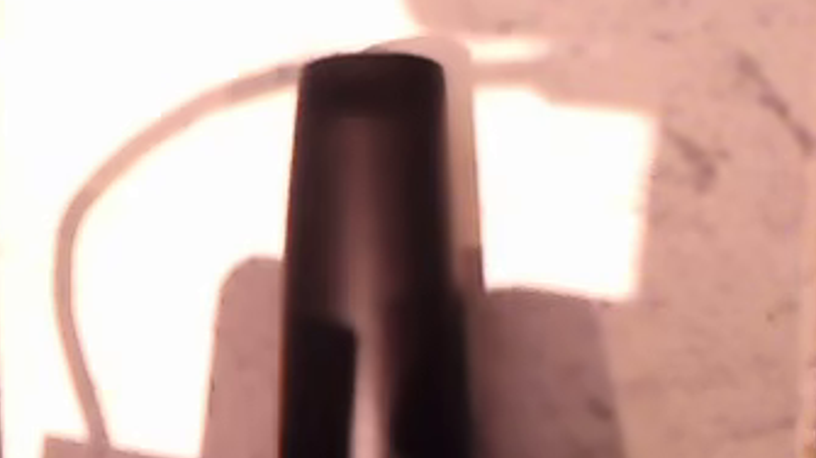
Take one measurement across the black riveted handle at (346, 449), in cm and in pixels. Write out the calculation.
Actual size ≈ 2.2 cm
Opposite edges: (278, 450), (473, 449)
Apparent size = √((473 − 278)² + (450 − 449)²) = 195 px
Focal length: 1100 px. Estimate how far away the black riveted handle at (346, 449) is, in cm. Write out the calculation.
Depth = focal length × actual size ÷ apparent size = 1100 × 2.2 ÷ 195 = 12.4 cm
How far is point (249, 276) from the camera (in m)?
0.150
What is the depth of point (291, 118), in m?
0.149
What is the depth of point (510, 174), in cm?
13.6
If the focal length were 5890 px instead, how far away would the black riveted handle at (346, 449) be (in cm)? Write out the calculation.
Depth = focal length × actual size ÷ apparent size = 5890 × 2.2 ÷ 195 = 66.5 cm
